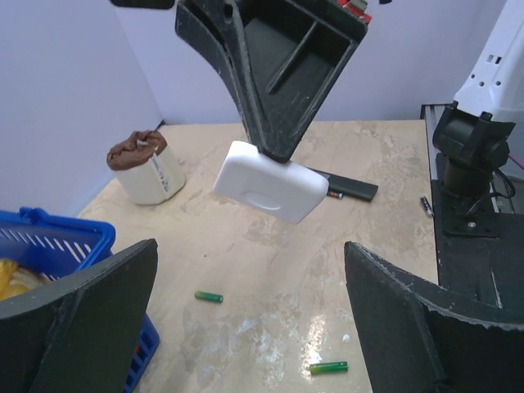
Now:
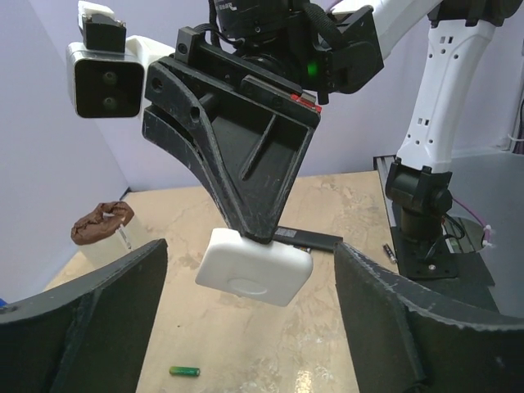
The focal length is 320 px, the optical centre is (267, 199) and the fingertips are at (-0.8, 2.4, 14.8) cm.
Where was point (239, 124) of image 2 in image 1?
[276, 29]
